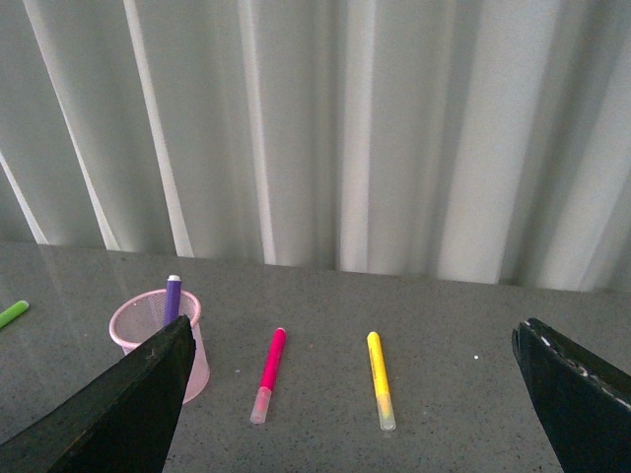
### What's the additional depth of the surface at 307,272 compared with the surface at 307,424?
25.2 cm

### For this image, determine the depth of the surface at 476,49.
47.5 cm

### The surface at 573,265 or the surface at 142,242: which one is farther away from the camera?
The surface at 142,242

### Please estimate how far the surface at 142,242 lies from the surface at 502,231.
62.4 cm

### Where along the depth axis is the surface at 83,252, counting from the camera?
72.5 cm

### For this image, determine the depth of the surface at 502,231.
57.1 cm

